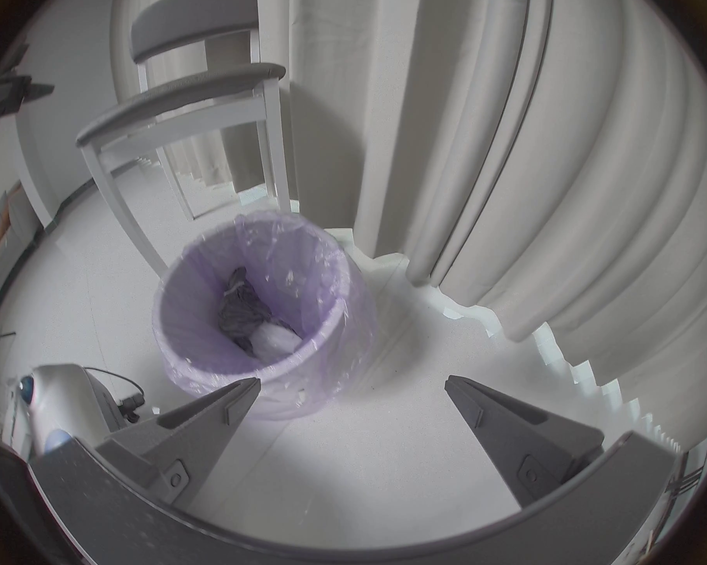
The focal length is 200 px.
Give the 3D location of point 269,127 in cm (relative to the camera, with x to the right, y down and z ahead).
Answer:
(-14.7, -27.2, 28.4)

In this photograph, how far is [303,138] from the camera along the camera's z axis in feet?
1.267

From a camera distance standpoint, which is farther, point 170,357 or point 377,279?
point 377,279

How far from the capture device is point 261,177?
71.5 centimetres

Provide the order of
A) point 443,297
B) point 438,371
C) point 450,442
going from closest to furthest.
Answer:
point 450,442 < point 438,371 < point 443,297

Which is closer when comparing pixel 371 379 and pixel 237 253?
pixel 237 253

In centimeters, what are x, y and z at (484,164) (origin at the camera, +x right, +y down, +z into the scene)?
(20.8, -18.6, 25.6)

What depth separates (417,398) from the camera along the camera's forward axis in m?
0.357

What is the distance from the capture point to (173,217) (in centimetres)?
63.8

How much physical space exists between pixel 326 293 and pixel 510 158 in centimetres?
34.3

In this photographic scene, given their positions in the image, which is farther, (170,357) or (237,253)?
(237,253)

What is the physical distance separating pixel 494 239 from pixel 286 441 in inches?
20.44

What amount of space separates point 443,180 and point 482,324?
0.378 meters

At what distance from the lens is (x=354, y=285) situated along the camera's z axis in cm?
21.3

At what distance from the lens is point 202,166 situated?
0.674 metres

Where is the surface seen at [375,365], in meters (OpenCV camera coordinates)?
(0.045, 0.170, 0.394)

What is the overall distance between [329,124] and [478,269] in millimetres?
446

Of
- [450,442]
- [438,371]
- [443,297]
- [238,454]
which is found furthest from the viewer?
[443,297]

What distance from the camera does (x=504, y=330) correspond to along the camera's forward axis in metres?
0.431

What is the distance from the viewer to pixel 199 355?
0.166 m

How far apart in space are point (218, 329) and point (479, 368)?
523mm

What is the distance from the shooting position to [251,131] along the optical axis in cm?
55.4

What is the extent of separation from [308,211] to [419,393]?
530 millimetres
